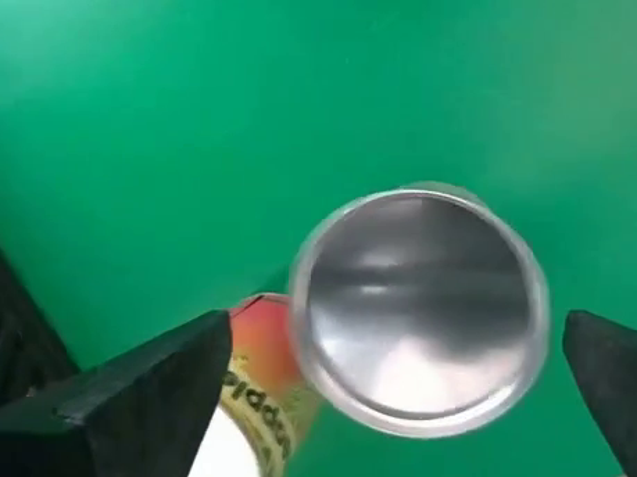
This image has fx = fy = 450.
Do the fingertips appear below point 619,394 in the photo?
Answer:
No.
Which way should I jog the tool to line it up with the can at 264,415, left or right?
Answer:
Confirmed: left.
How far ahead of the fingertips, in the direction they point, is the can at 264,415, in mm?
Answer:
Around 21 millimeters to go.
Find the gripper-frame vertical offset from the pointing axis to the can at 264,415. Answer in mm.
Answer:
The gripper should go 44 millimeters down.
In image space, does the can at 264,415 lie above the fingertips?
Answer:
No.
